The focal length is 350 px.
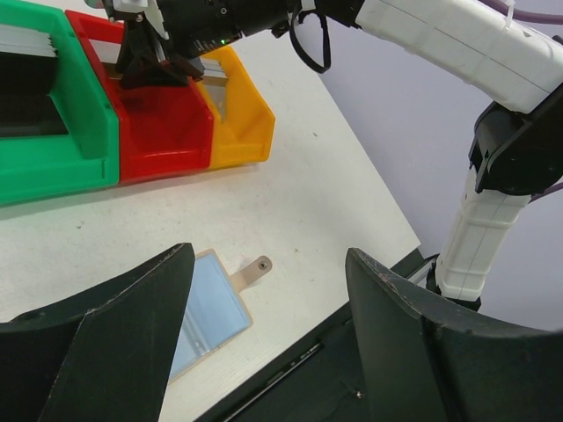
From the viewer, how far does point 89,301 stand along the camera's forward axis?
0.278 ft

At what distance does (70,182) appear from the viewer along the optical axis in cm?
31.5

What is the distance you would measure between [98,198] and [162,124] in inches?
5.83

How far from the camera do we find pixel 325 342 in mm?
474

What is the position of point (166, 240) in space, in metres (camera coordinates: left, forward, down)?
(0.127, 0.388, 0.029)

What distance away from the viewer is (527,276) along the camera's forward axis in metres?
0.726

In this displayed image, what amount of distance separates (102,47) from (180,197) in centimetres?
19.0

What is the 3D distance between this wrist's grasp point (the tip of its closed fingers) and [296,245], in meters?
0.380

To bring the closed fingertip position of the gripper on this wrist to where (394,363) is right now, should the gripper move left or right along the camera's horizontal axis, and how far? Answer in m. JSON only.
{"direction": "right", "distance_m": 0.034}

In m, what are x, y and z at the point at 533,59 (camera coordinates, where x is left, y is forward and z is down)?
(-0.206, 0.278, -0.126)

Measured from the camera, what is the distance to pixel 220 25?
310 mm

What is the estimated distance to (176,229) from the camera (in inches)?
15.90

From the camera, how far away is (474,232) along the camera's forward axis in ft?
1.325

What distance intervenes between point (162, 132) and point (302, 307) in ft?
0.987

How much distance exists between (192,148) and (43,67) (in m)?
0.170

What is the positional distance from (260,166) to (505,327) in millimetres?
510

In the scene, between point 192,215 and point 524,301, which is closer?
point 192,215

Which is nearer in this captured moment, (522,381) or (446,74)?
(522,381)

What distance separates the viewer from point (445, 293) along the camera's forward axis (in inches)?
18.45

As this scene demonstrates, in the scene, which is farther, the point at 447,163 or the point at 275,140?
the point at 447,163

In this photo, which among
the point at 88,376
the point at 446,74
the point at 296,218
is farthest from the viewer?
the point at 446,74

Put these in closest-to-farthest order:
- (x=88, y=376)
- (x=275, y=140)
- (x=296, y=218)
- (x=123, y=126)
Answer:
1. (x=88, y=376)
2. (x=123, y=126)
3. (x=296, y=218)
4. (x=275, y=140)

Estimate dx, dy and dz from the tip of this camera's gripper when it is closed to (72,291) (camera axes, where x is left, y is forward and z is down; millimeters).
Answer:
(179, 154, 51)

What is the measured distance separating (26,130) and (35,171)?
85 mm

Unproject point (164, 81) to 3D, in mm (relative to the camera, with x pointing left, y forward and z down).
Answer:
(129, 383, -149)

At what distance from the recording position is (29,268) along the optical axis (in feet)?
0.954

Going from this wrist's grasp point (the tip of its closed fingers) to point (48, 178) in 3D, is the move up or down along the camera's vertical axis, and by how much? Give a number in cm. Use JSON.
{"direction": "up", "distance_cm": 4.9}
